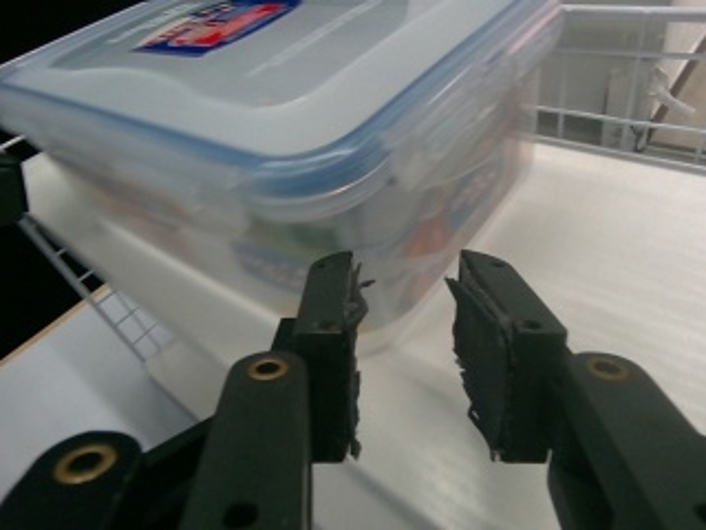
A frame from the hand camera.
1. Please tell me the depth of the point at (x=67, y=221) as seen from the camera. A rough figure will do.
about 23 cm
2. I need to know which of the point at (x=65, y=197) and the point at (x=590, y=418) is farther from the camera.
the point at (x=65, y=197)
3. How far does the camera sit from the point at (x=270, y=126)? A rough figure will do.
about 11 cm
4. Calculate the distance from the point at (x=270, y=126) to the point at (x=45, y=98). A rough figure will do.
about 10 cm
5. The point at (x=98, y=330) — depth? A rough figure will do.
about 48 cm
